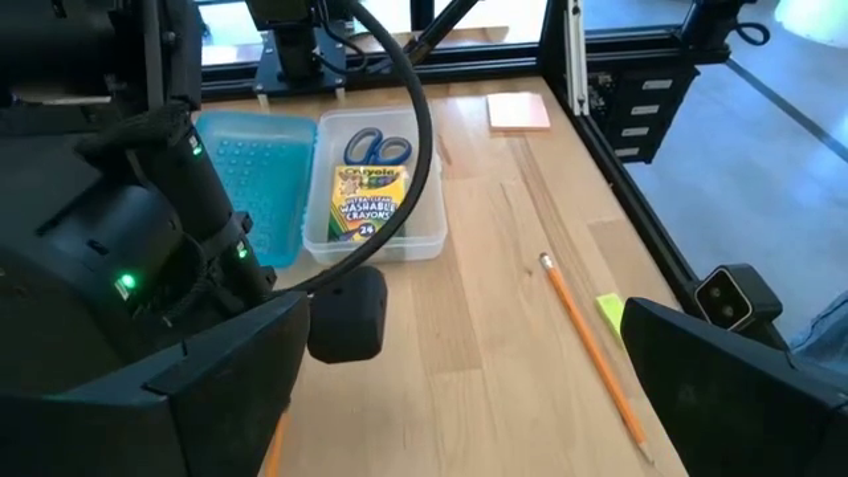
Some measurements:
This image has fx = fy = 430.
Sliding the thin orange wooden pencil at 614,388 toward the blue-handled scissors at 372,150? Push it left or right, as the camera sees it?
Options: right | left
left
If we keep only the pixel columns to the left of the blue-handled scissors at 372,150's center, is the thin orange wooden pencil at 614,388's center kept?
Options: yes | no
no
